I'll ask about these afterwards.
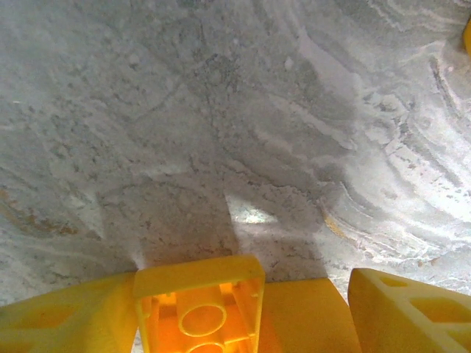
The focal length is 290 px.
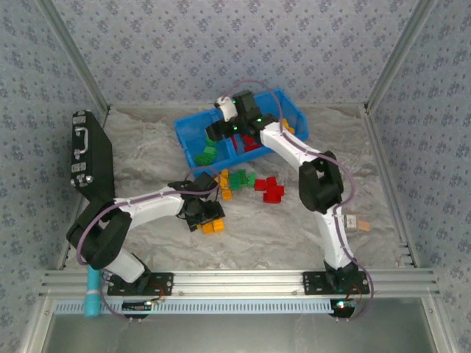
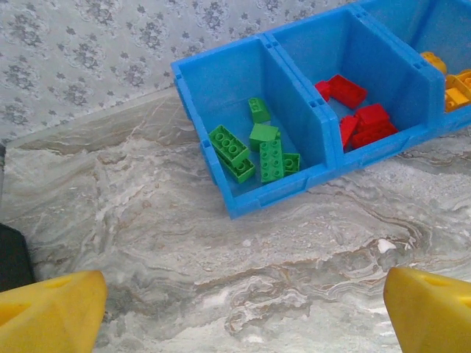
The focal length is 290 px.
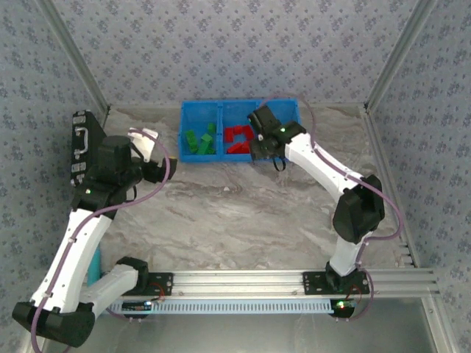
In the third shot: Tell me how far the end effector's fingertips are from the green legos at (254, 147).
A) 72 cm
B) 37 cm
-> B
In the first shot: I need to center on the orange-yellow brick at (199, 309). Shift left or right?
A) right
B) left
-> B
